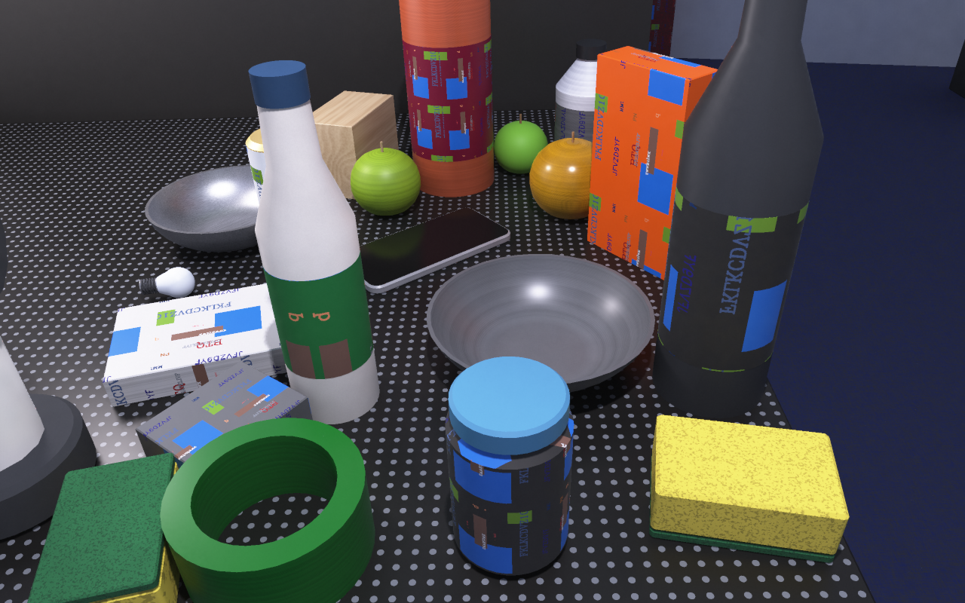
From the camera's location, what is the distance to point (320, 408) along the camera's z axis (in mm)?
494

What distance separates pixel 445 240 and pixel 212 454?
333mm

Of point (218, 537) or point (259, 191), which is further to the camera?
point (259, 191)

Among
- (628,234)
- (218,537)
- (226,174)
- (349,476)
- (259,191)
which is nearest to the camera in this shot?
(349,476)

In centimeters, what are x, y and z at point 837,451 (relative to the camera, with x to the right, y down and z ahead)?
(66.1, 27.9, 138.2)

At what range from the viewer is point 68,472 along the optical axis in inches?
16.54

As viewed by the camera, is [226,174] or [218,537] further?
[226,174]

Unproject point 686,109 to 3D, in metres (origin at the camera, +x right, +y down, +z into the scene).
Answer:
(0.152, -0.143, 0.553)

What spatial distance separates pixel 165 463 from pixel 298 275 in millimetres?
131

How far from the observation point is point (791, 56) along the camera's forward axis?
383 millimetres

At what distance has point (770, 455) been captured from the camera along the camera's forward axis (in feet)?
1.362

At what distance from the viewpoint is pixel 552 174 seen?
69.1 centimetres

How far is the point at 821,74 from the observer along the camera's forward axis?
10.514 ft

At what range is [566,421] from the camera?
14.14 inches

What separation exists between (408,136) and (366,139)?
0.168 meters

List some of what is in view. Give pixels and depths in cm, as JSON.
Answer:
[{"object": "jar", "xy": [510, 463], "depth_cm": 34.8}, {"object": "bowl", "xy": [208, 210], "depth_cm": 75.4}]

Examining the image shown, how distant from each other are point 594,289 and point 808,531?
0.251 m

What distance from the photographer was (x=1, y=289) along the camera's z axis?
1.310 ft
